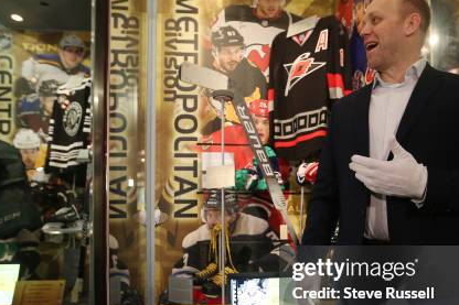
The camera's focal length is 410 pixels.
The white glove at pixel (392, 174), length end to end? Answer: Looks like 0.22 metres.
Sanity check: how long is the jersey with captain's a patch at pixel (306, 87) really? Answer: Estimated 0.74 metres.
What's the depth to the hockey stick at pixel (249, 128)? Answer: Close to 1.67 metres.
Of the white glove at pixel (392, 174) and the jersey with captain's a patch at pixel (306, 87), which has the smaller depth? Answer: The white glove sits closer.
At what distance from the camera does the hurricanes logo on jersey at pixel (300, 69) appear? Answer: Around 2.08 metres.
